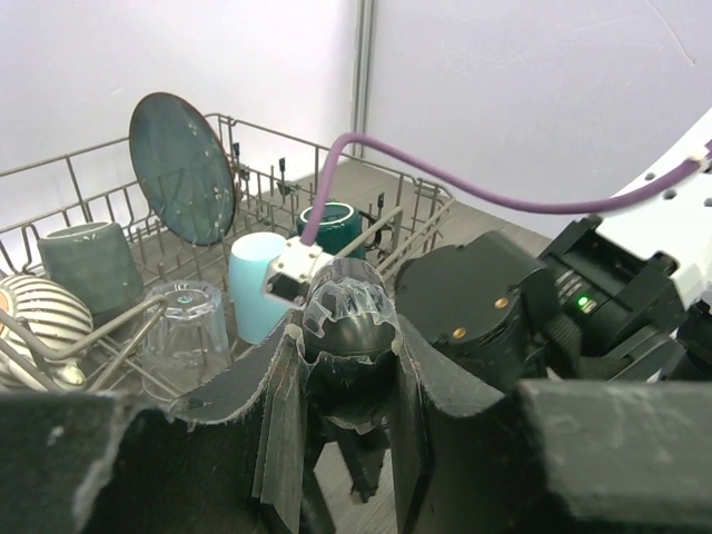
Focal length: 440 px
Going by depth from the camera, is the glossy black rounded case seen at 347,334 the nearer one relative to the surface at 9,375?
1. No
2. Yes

2.

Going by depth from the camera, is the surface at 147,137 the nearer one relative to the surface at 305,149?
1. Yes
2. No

1.

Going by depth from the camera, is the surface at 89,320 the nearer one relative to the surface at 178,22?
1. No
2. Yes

2.

